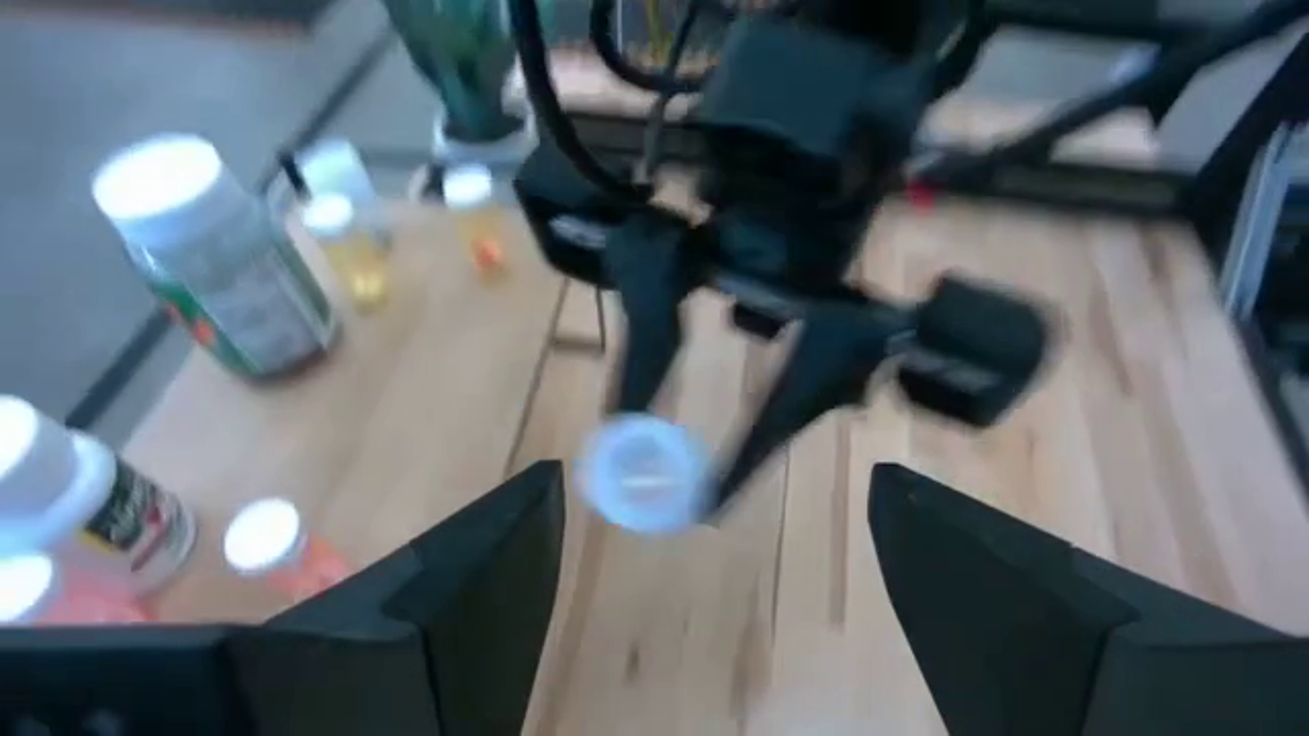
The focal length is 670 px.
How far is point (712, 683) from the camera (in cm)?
39.7
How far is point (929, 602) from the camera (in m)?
0.087
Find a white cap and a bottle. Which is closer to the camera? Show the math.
White cap: at (643, 467), depth ≈ 18.1 cm
Bottle: at (211, 252), depth ≈ 28.2 cm
Compare the depths: 18.1 < 28.2
Closer to the camera: white cap
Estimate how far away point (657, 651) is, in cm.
40.8
